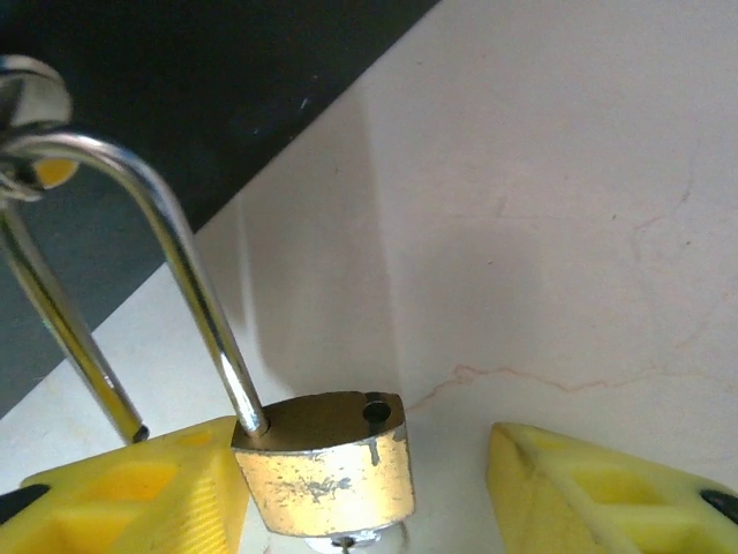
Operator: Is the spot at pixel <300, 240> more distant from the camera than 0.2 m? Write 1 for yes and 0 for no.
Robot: 0
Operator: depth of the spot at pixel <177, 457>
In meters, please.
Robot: Close to 0.07 m.
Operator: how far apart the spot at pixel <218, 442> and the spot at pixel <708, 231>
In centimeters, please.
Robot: roughly 10 cm
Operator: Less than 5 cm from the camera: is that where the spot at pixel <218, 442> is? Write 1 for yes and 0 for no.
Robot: 0
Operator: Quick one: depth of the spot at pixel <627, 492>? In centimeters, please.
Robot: It's 7 cm away.
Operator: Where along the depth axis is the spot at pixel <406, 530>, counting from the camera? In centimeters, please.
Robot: 10 cm, roughly.
